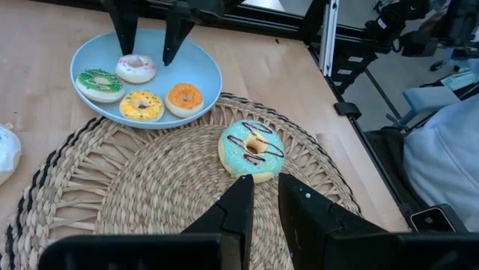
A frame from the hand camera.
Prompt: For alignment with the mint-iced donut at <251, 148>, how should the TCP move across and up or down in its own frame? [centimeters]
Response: 0.2cm to the right, then 6.1cm down.

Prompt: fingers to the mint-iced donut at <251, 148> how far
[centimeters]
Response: ~19.4cm.

